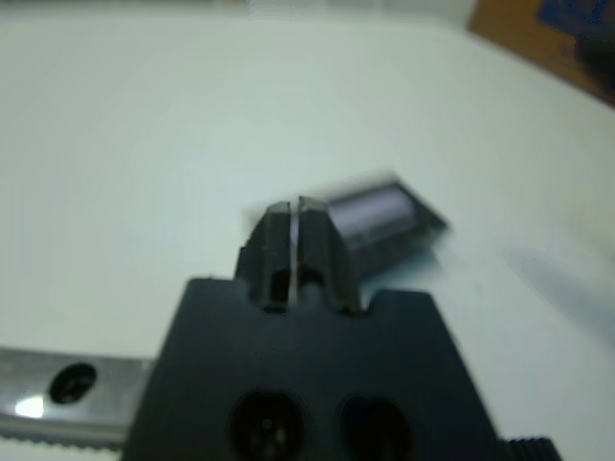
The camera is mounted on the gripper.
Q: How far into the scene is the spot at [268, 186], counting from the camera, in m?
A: around 0.225 metres
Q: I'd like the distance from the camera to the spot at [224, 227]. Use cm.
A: around 19.2 centimetres
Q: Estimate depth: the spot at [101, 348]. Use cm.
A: around 13.2 centimetres
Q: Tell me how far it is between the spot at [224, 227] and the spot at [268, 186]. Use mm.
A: around 54 millimetres
